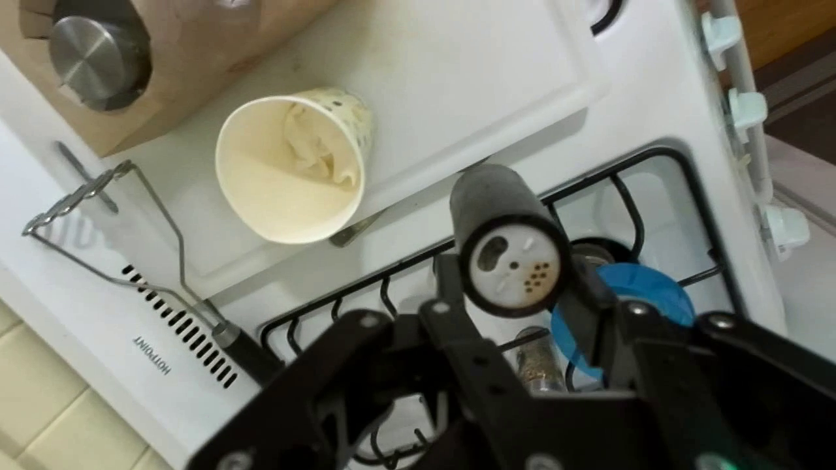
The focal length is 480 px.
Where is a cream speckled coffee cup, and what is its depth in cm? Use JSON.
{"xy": [268, 203], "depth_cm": 30.4}
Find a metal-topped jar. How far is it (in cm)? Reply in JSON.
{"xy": [98, 59], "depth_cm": 27.3}
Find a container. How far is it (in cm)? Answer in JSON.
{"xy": [496, 188], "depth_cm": 17.8}
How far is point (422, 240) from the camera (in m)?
0.443
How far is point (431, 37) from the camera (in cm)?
33.4
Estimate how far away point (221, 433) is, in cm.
8.4
